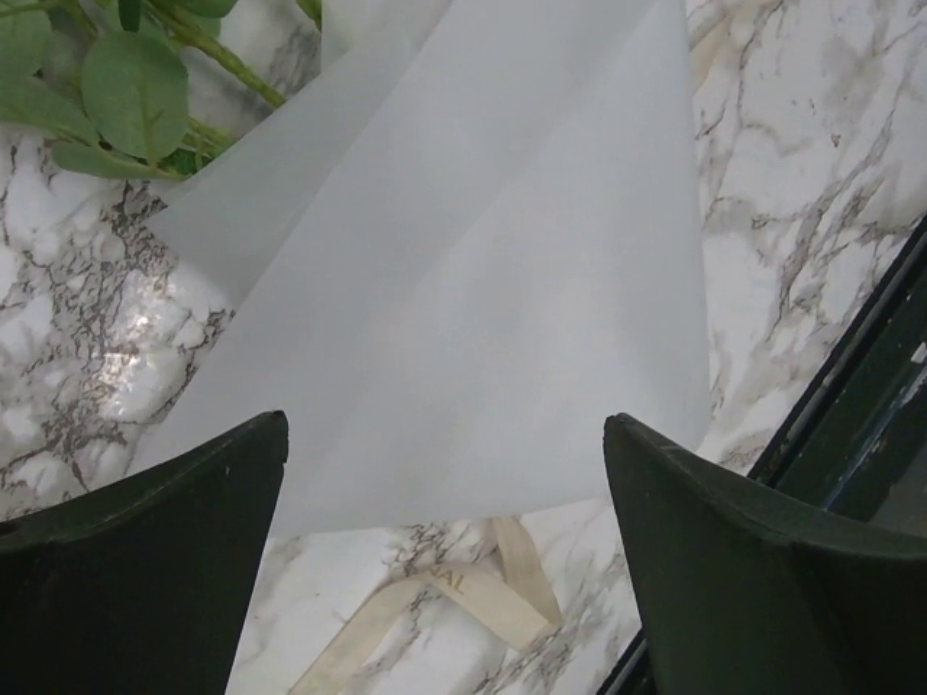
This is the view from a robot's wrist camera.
In order to align with the paper seen at x=484, y=288, should the arm translate left or right?
Right.
Along the gripper's forward direction, how far do the fingertips have left to the paper seen at x=484, y=288?
83 mm.
How far forward must the end effector still travel before its fingertips come level with the cream ribbon seen at x=519, y=608?
15 mm.
Is the cream ribbon seen at x=519, y=608 leftwards compared to the claw? Answer yes or no.
No.
